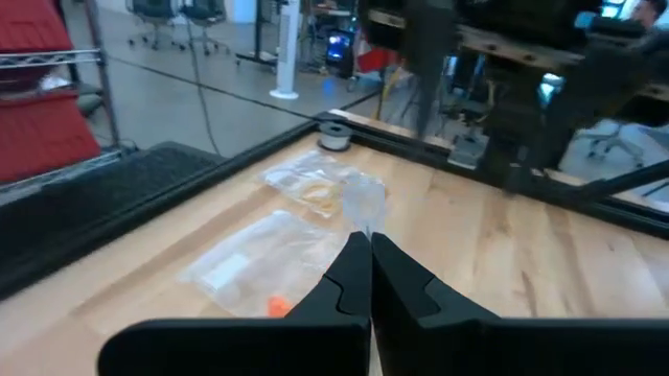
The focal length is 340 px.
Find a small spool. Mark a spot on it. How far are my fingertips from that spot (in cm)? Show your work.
Where the fingertips would meet: at (368, 250), depth ≈ 11.0 cm
Small spool: at (336, 134), depth ≈ 66.0 cm
Ahead = object depth − fingertip depth = 66.0 − 11.0 = 55.0 cm
Right of the fingertips ≈ -1.3 cm
Down from the fingertips ≈ -13.0 cm
Distance = √(ahead² + right² + down²) = √(55.0² + (-1.3)² + (-13.0)²) = 56.5 cm
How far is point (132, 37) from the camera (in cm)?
500.1
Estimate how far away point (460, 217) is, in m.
0.509
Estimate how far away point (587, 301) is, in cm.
38.7
